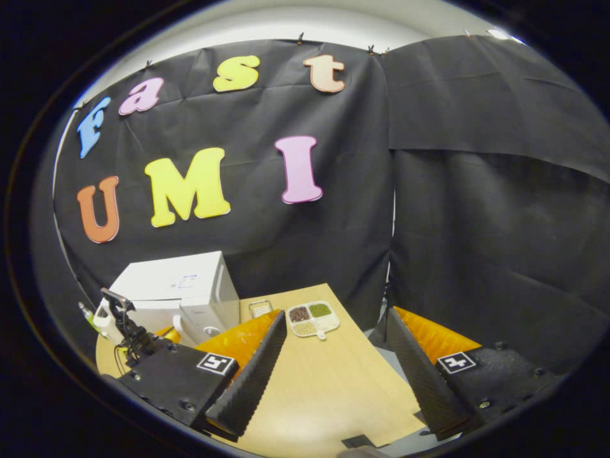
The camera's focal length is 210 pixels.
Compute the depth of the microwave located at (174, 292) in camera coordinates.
42.4 cm.
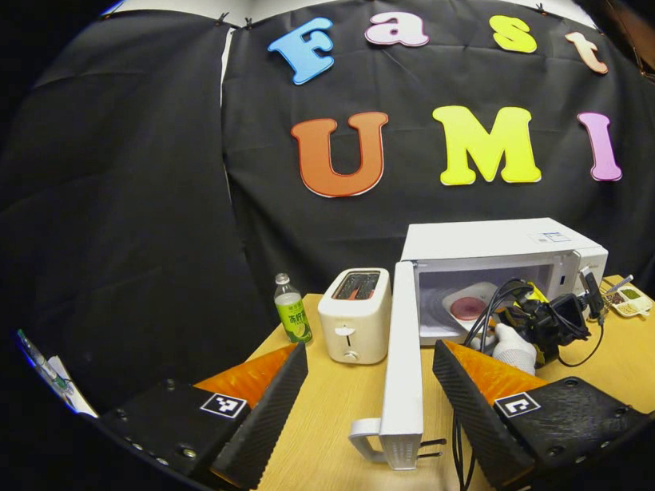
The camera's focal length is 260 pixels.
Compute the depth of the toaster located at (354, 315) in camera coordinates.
42.1 cm.
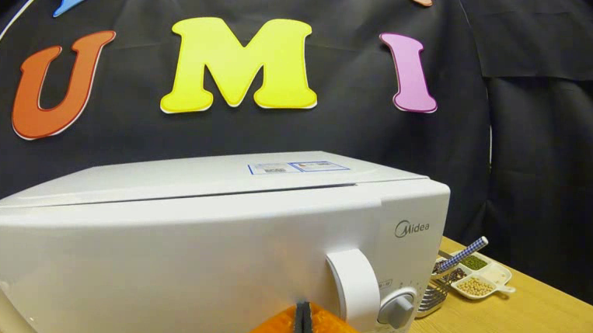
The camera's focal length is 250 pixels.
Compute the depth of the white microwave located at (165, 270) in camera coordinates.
10.3 cm.
